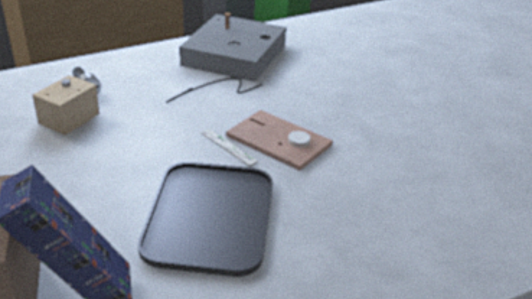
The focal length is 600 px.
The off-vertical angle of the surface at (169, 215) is 90 degrees.
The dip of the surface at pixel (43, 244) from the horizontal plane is 90 degrees.
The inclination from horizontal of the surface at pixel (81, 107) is 90 degrees.
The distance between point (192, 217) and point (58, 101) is 29 centimetres.
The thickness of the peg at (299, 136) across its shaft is 3 centimetres.
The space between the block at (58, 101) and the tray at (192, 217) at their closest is 18 centimetres.
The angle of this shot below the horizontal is 34 degrees.
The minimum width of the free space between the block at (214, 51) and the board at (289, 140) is 11 centimetres.
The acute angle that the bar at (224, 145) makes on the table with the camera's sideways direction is 47 degrees.
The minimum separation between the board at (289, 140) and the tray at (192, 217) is 4 centimetres.
